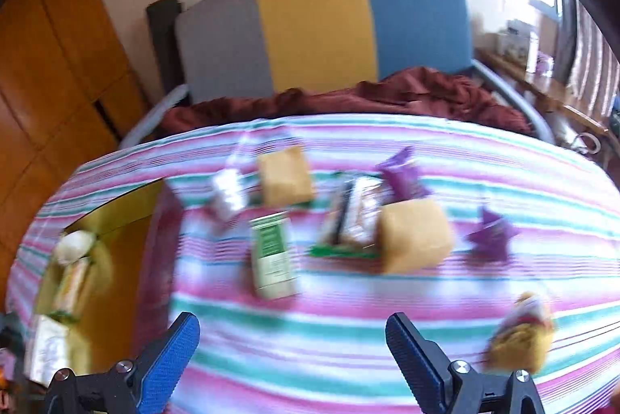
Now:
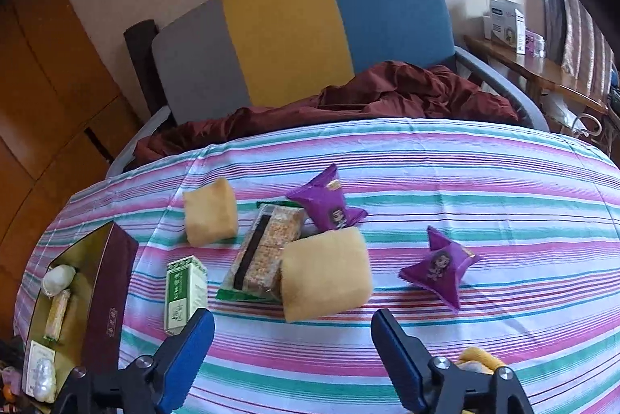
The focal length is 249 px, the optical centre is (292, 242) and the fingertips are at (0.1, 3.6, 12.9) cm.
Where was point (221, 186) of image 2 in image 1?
[297, 153]
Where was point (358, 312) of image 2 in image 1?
[437, 268]
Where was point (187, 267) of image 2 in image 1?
[280, 223]
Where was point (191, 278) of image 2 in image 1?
[287, 233]
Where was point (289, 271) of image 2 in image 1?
[393, 227]
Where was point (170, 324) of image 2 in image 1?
[266, 280]
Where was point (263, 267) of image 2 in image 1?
[357, 227]
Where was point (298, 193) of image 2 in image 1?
[382, 166]
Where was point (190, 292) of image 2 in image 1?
[288, 247]
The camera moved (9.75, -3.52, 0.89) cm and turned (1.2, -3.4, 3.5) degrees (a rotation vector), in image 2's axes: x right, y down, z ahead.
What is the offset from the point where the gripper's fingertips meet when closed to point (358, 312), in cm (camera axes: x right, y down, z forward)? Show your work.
In image 1: (437, 268)
Lens distortion: too large to triangulate
Estimated depth ≈ 18.6 cm
Right of the camera ≈ 5.2 cm
Down from the camera ≈ 5.5 cm
From the fingertips = (right, down, depth) - fingertips = (5.2, 5.5, 18.6) - (0.1, 3.6, 12.9) = (5.1, 1.9, 5.7) cm
Between the fingers? no
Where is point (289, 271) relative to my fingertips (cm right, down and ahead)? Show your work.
In image 1: (393, 227)
Lens distortion: small
Corrected for the turn = (393, 227) rotated by (-1.2, 3.4, -3.5) degrees = (410, 225)
Shift in x = 410 - 289 = 121 px
Pixels from centre = 410 - 292 = 118 px
Depth = (focal length · move right - pixels from centre · move ahead) / shift = (249 · 9.75 - 118 · 0.89) / 121 = (2427.75 - 105.02) / 121 = 2322.73 / 121 = 19.2 cm
Right of the camera = (x - centre x) · depth / focal length = (289 - 292) · 19.2 / 249 = -0.2 cm
Down from the camera = (y - centre y) · depth / focal length = (271 - 242) · 19.2 / 249 = 2.2 cm
From the fingertips = (right, down, depth) - fingertips = (-0.2, 2.2, 19.2) - (0.1, 3.6, 12.9) = (-0.3, -1.4, 6.3) cm
Between the fingers? no
